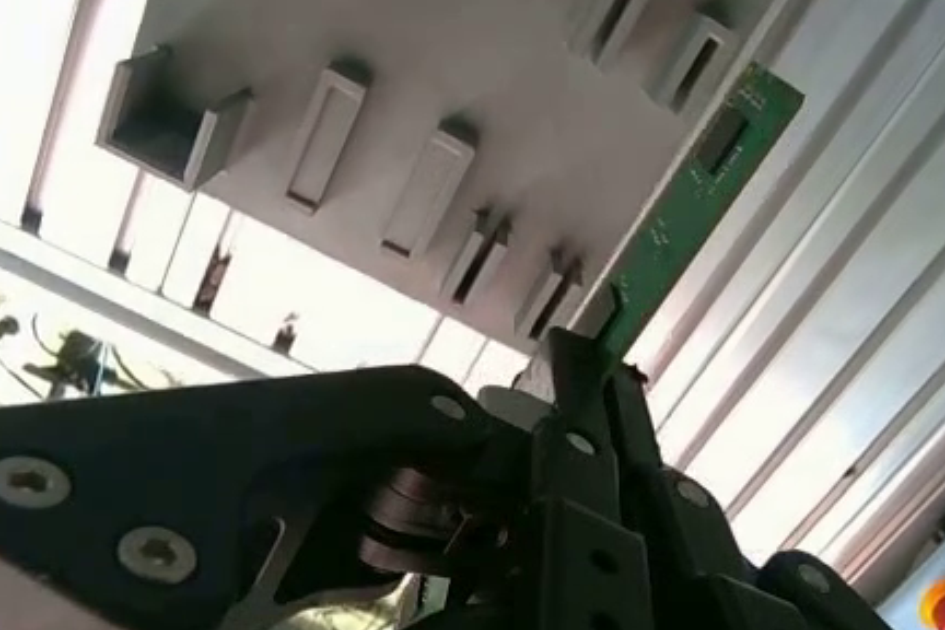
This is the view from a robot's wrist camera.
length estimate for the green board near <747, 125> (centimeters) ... 6
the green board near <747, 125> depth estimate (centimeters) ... 16
